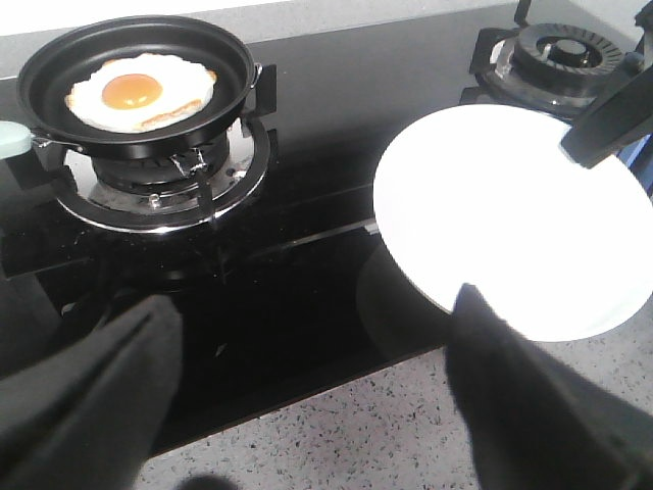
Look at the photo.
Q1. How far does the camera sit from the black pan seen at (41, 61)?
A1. 372 mm.

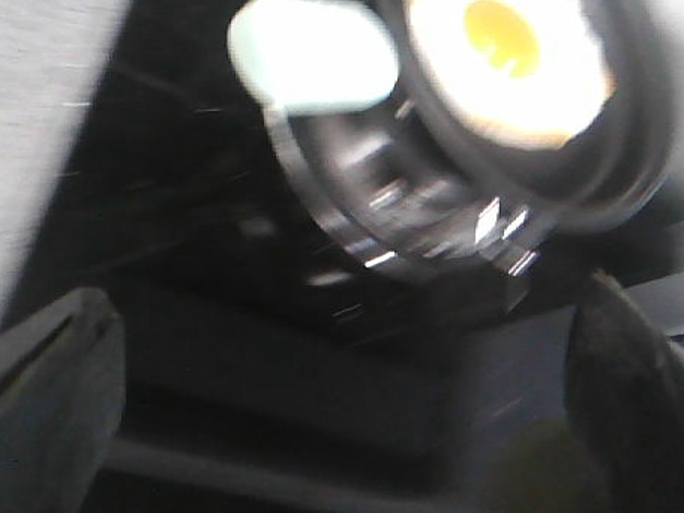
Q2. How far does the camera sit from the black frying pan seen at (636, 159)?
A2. 320 mm.

